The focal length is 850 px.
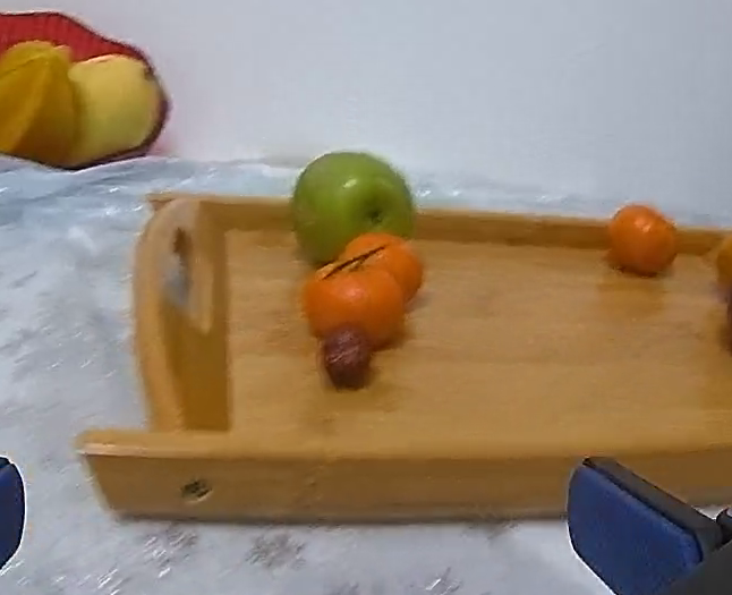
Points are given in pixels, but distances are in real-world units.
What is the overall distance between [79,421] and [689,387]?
9.38 inches

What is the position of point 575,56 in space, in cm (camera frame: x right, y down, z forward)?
(20.8, -23.4, 79.1)

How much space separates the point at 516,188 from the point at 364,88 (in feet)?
0.560

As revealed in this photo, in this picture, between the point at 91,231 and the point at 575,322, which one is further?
the point at 91,231

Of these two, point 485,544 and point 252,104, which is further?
point 252,104

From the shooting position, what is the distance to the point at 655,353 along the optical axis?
0.361 m

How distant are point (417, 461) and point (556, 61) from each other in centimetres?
64.4

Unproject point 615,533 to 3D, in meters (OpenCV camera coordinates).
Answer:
(0.038, 0.035, 0.120)

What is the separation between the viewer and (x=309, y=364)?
1.046 feet

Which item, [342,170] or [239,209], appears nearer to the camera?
[342,170]

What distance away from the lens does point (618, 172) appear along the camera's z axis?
839 mm

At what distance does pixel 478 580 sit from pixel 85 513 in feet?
0.374

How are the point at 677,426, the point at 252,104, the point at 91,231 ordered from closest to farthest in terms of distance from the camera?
the point at 677,426
the point at 91,231
the point at 252,104

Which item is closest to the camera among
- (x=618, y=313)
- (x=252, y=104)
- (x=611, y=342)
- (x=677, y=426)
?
(x=677, y=426)

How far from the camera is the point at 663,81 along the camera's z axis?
810 mm

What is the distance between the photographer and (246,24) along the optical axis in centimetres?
74.3

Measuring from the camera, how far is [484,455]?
0.781ft

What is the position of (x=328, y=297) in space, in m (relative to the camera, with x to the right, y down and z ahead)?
(-0.015, 0.000, 0.326)

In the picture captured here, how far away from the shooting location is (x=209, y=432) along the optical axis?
0.249 m

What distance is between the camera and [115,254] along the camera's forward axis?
1.370 feet

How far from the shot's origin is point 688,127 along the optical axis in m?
0.830

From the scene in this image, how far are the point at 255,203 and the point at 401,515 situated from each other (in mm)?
249

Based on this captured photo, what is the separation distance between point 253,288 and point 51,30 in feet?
1.416
